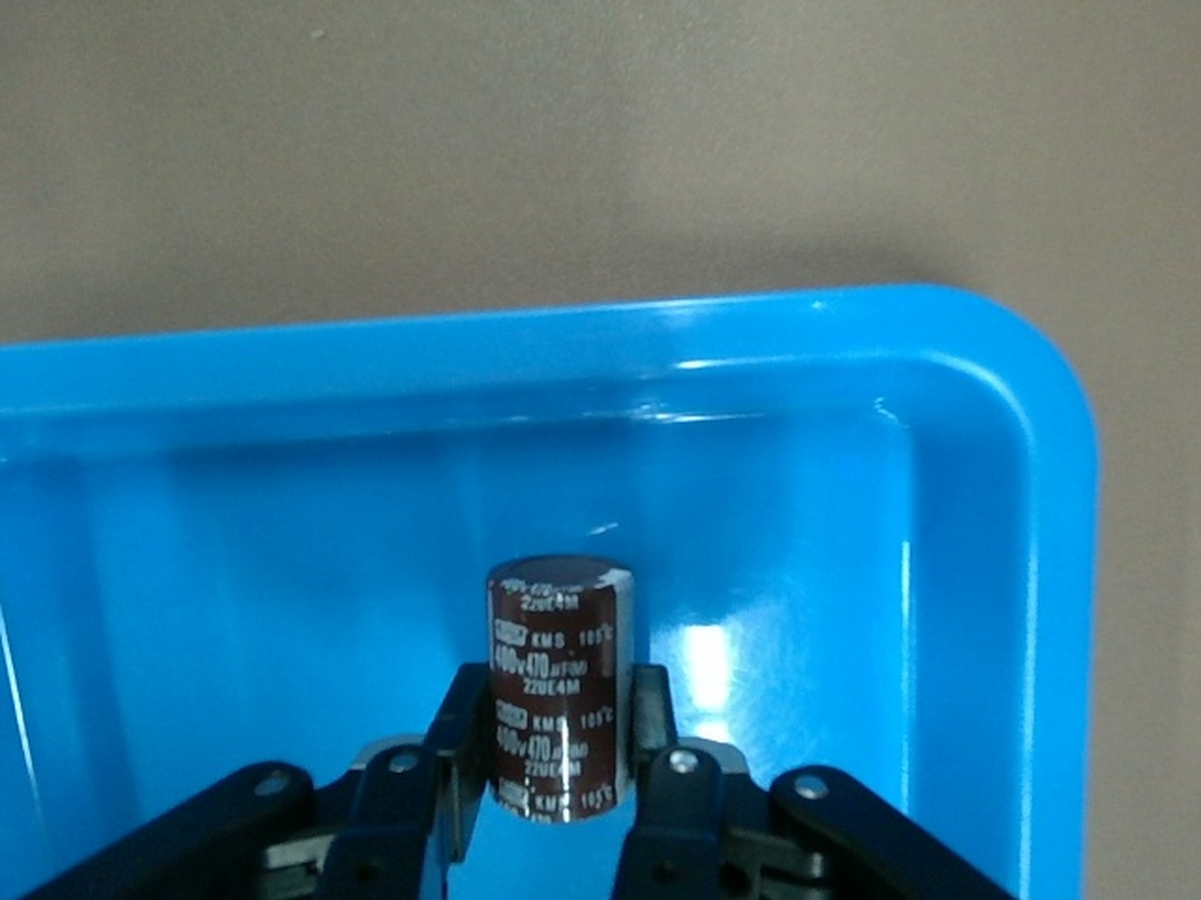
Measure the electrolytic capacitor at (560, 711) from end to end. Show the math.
Physical size: about 5.1 cm
Edges: (560, 555), (560, 822)
Apparent size = 822 - 555 = 267 px
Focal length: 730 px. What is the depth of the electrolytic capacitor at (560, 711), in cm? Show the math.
Depth = focal length * physical size / apparent size = 730 * 5.1 / 267 = 13.9 cm
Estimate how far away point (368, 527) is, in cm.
16.5
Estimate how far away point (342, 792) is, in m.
0.12
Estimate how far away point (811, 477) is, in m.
0.16
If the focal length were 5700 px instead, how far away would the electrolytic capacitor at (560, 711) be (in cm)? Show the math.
Depth = focal length * physical size / apparent size = 5700 * 5.1 / 267 = 108.9 cm
